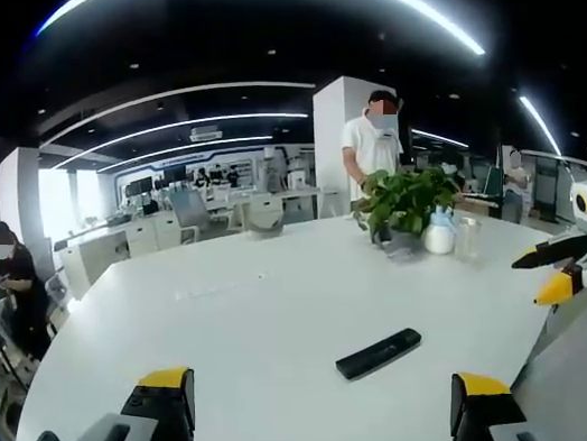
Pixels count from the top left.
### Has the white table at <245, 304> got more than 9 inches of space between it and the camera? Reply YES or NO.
YES.

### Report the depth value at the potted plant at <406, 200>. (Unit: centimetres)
70.0 centimetres or so.

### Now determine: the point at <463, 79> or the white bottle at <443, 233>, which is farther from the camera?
Looks like the point at <463, 79>.

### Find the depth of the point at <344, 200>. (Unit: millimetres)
I'd estimate 2901 millimetres.

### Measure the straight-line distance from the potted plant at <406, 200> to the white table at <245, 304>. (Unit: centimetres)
They're about 56.8 centimetres apart.

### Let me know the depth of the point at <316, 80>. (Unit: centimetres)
The camera is 330.9 centimetres from the point at <316, 80>.

